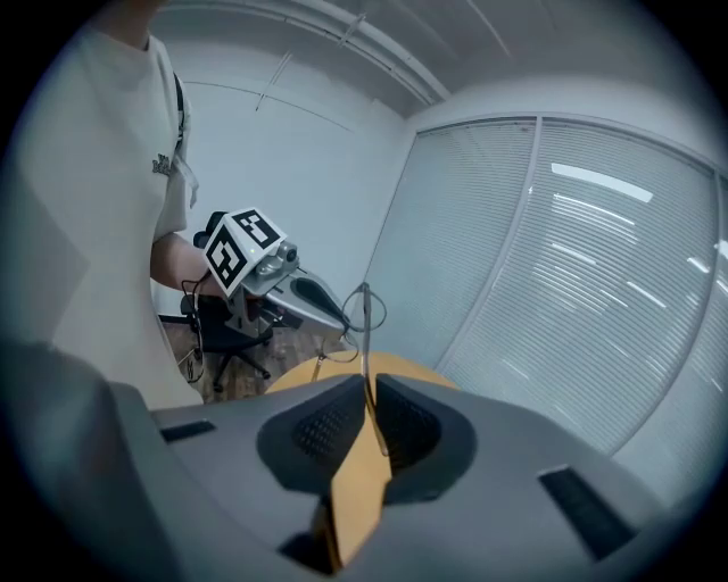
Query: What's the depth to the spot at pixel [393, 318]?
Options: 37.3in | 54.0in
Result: 54.0in
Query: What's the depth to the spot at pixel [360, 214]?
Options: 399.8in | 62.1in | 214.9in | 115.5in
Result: 62.1in
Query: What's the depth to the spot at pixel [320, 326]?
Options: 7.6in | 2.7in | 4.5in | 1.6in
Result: 7.6in
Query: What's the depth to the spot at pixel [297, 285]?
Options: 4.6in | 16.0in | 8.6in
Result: 8.6in
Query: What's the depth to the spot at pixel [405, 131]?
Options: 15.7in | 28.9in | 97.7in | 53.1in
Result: 53.1in
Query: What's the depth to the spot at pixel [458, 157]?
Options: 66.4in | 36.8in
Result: 36.8in
